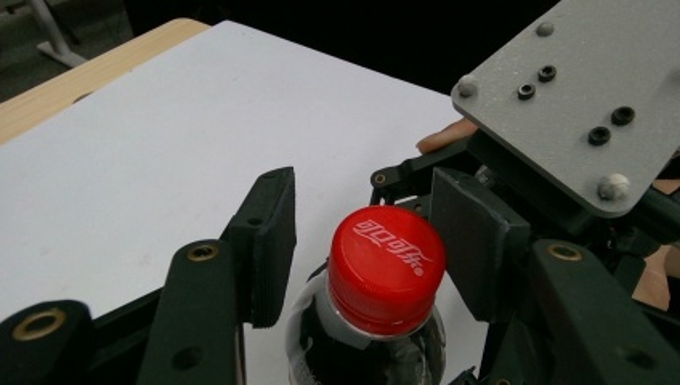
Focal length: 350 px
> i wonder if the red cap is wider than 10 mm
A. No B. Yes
B
